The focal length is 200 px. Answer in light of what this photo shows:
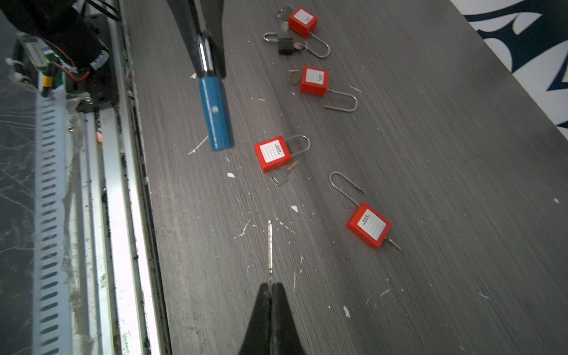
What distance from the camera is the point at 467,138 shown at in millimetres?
347

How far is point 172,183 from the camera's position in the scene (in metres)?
0.29

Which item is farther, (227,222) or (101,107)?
(101,107)

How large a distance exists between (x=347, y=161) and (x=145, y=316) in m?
0.34

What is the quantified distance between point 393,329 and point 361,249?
9.2 centimetres

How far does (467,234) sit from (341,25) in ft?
1.40

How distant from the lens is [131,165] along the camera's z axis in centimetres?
29.5

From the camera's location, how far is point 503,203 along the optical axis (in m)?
0.31

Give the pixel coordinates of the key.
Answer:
(269, 246)

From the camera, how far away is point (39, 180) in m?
0.28

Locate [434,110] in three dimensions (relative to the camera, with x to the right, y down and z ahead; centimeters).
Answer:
(29.8, -11.8, 36.3)

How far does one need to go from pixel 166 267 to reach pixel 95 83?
0.998ft

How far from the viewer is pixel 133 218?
0.28m

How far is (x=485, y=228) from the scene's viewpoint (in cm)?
29.7

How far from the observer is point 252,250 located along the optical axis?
0.879ft

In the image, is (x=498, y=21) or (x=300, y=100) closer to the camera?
(x=300, y=100)

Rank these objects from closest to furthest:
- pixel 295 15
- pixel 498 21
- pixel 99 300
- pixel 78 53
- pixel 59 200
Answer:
pixel 99 300 → pixel 59 200 → pixel 78 53 → pixel 295 15 → pixel 498 21

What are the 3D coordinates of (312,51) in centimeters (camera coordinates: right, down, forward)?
(8.1, -23.2, 38.6)
